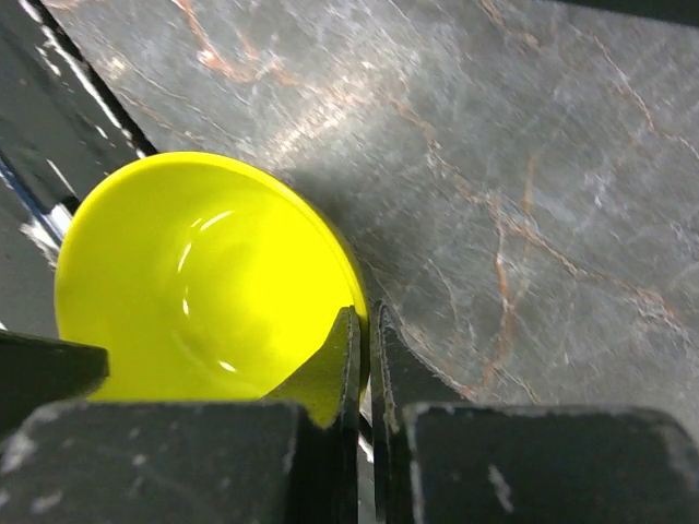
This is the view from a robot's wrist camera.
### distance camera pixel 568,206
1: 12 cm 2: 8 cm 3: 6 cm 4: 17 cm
4

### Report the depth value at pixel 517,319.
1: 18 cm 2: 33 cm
1

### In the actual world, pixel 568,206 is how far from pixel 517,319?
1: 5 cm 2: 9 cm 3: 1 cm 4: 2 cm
1

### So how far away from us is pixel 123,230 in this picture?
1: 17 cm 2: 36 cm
1

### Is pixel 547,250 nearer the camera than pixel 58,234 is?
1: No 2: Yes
2

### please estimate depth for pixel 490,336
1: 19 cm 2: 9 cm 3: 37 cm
1

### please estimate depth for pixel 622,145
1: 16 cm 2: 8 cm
1

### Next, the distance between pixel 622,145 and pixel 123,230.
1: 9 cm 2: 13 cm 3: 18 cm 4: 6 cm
3

